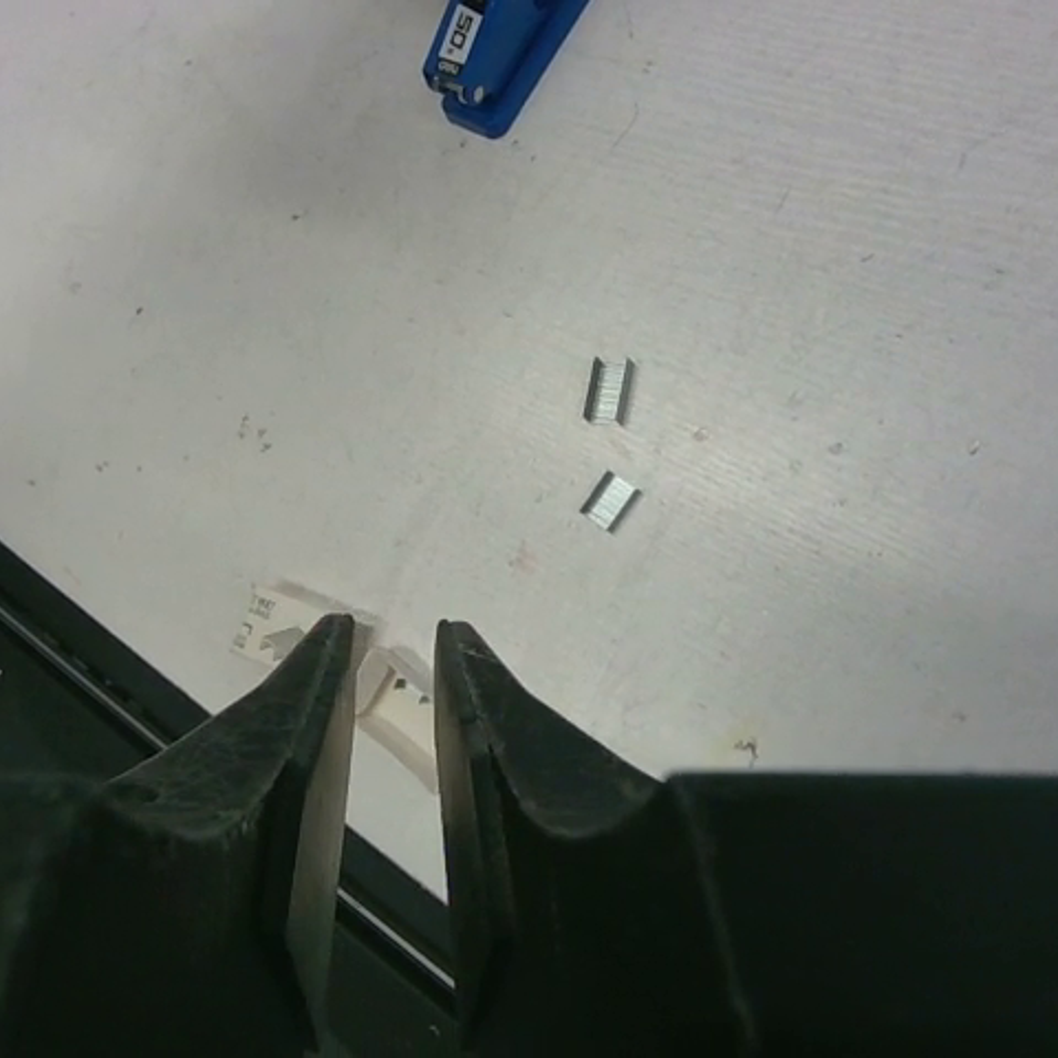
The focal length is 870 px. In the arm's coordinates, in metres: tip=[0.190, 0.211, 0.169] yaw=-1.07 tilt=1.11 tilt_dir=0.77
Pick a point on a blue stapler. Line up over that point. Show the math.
Blue stapler: at (494, 45)
Going straight down, the gripper lands at: (633, 659)
Error right in the picture ~ -0.034 m
Error up in the picture ~ 0.229 m
Picture right, in the arm's axes = (cos(yaw), sin(yaw)) = (cos(-1.07), sin(-1.07)) = (0.480, -0.877)
Picture up, in the arm's axes = (-sin(yaw), cos(yaw)) = (0.877, 0.480)
Move = error right * picture right + error up * picture up = -0.034 * (0.480, -0.877) + 0.229 * (0.877, 0.480) = (0.185, 0.140) m
New position = tip + move = (0.190, 0.211) + (0.185, 0.140) = (0.375, 0.351) m
Length of the move = sqrt(0.185**2 + 0.140**2) = 0.232 m
Lined up before moving (within 0.02 m)? 0.232 >= 0.02, so no
